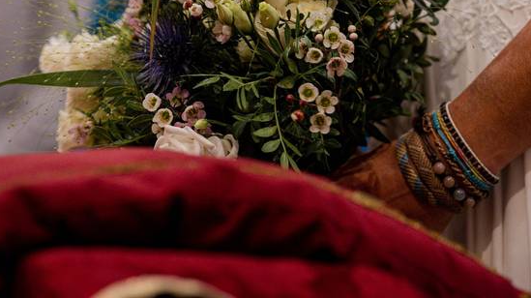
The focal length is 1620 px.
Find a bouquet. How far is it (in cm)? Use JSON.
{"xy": [255, 37], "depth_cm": 109.6}
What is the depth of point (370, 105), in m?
1.142
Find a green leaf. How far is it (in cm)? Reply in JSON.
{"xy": [44, 81], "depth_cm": 108.9}
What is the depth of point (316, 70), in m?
1.079
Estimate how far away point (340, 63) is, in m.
1.080
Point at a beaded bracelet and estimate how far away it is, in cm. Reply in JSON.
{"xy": [443, 164], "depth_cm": 112.8}
